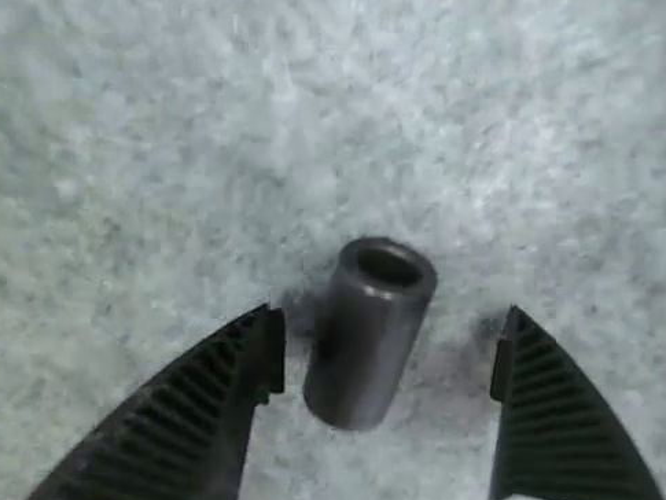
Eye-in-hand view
Assess if point 306,172 is at a larger distance from the camera than point 401,467.

no

how far between the sleeve at 367,333 and point 636,301
Roughly is fine.

~2 in

how far away is point 401,467 from point 306,172
Roughly is fine.

~3 in

